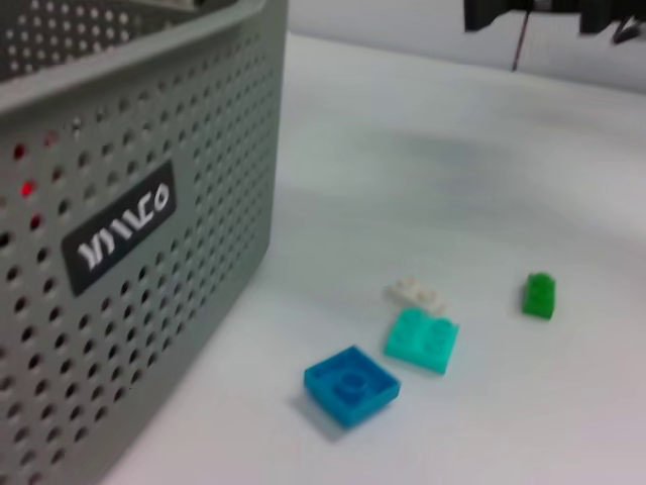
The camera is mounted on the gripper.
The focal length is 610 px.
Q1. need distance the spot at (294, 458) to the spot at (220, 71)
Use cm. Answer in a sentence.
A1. The spot at (294, 458) and the spot at (220, 71) sit about 15.8 centimetres from each other.

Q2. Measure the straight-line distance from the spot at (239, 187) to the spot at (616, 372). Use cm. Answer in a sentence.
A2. The segment joining the spot at (239, 187) and the spot at (616, 372) has a length of 21.2 centimetres.

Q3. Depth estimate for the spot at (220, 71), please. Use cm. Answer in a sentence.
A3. The spot at (220, 71) sits 23.7 centimetres from the camera.

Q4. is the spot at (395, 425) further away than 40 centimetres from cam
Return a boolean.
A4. false

